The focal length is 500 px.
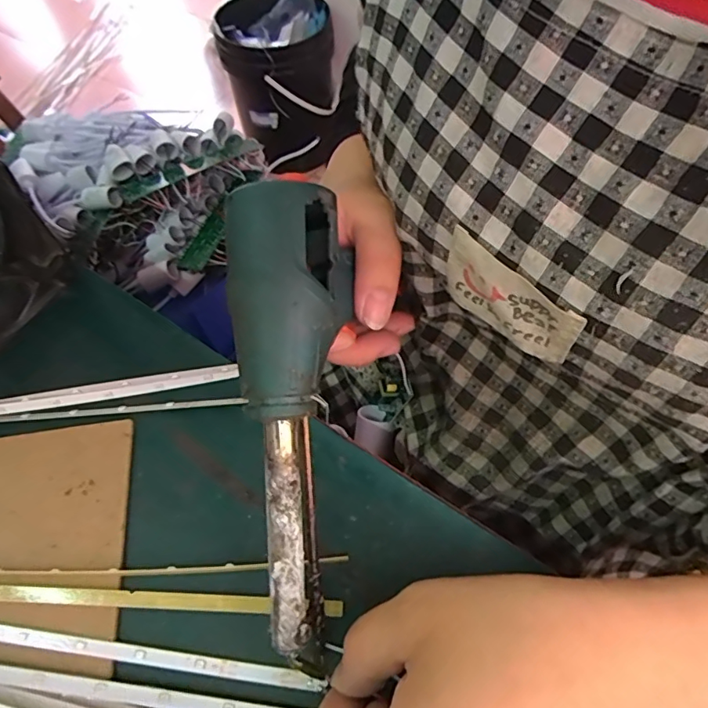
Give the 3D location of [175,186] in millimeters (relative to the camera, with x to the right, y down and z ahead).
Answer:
(-237, -221, 667)

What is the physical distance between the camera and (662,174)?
147 mm

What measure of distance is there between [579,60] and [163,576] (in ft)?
0.82

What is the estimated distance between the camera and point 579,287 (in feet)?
0.55

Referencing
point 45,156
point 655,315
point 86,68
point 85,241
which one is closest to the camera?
point 655,315

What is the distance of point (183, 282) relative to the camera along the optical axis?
672 mm

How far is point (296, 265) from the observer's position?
177 millimetres

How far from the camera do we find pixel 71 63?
2255mm

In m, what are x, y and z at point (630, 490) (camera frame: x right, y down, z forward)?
(0.136, 0.067, 0.249)

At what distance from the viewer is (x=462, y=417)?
277 millimetres

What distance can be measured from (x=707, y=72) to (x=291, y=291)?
135 mm

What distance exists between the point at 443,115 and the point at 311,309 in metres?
0.09

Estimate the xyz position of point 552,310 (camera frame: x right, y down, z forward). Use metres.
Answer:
(0.070, -0.015, 0.177)

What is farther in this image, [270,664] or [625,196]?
[270,664]

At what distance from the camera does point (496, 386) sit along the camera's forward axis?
27.5cm

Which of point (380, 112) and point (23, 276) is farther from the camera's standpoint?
point (23, 276)

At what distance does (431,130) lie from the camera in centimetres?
19.7

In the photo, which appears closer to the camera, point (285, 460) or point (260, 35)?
point (285, 460)

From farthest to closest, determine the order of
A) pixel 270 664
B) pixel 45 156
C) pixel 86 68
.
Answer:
pixel 86 68 > pixel 45 156 > pixel 270 664

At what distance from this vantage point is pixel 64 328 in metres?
0.29

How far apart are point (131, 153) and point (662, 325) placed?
693mm

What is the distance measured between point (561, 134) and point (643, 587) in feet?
0.48

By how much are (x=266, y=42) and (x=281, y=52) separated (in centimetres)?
25.8
